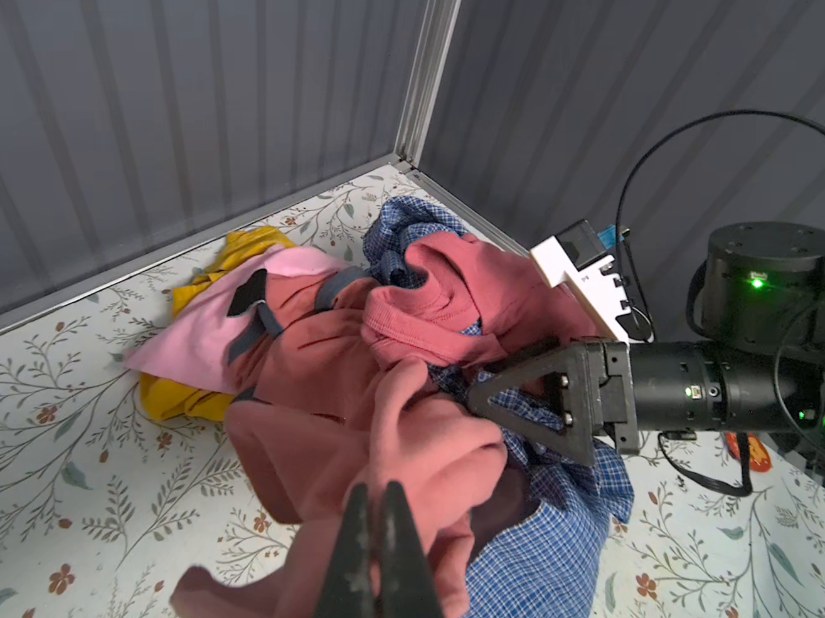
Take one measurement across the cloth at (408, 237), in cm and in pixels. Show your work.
Actual span ≈ 9.7 cm
Opposite edges: (373, 277), (437, 205)
Apparent span = √((437 − 373)² + (277 − 205)²) = 96 px
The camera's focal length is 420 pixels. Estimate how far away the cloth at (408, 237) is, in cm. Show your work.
Depth = focal length × actual span ÷ apparent span = 420 × 9.7 ÷ 96 = 42.4 cm
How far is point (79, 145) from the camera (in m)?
0.416
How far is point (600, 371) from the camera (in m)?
0.246
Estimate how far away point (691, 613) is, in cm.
36.5
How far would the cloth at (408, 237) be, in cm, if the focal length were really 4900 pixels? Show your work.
Depth = focal length × actual span ÷ apparent span = 4900 × 9.7 ÷ 96 = 495.1 cm
